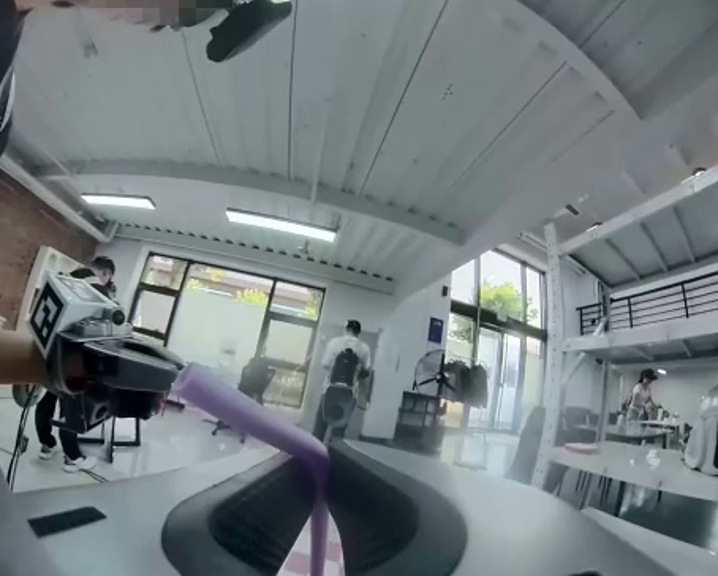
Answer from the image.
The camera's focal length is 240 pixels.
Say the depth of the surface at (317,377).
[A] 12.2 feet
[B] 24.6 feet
A
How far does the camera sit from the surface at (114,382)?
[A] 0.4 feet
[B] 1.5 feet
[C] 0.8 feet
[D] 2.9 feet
A
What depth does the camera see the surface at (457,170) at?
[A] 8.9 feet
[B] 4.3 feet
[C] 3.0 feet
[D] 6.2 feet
D
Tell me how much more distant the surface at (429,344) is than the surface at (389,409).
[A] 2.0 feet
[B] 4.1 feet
A
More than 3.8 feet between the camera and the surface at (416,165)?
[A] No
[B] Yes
B
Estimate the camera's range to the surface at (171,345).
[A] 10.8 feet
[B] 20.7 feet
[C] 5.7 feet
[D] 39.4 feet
A
